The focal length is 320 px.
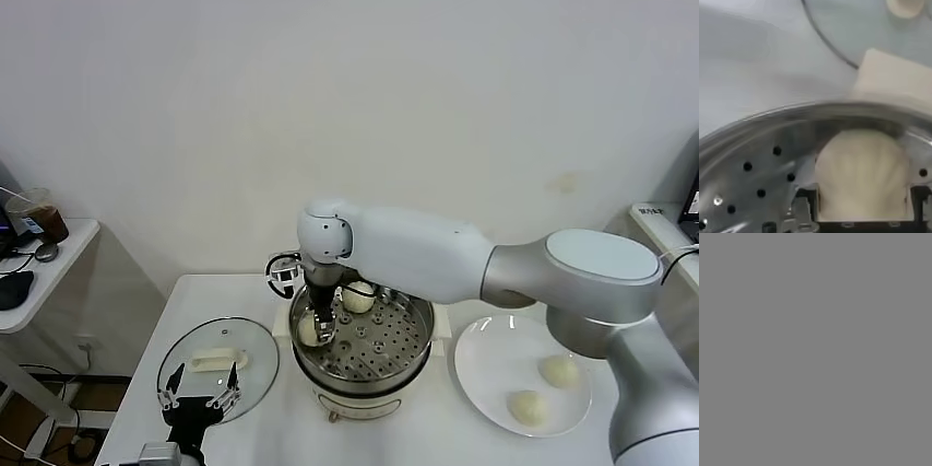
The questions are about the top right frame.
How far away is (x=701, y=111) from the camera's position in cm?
40.3

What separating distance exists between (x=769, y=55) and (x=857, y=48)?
4.31 inches

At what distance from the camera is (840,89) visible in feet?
1.296

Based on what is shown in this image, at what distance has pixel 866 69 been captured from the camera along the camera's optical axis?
22.3 cm

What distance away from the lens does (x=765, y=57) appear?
0.403m

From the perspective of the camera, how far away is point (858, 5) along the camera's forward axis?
1.307 feet

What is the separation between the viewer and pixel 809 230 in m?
0.151

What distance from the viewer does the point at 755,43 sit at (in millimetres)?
405

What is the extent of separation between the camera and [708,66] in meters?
0.406

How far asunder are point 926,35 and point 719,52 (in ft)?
0.849

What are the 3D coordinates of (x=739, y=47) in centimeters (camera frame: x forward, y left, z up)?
(40.5, 9.3, 8.5)

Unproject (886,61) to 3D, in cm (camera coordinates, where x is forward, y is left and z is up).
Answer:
(20.5, -4.6, 3.6)

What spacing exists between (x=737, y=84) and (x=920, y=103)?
25.5cm

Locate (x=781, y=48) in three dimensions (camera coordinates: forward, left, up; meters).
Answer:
(0.402, 0.041, 0.084)

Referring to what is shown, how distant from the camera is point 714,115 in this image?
40.2 centimetres

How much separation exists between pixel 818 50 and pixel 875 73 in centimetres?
18.4
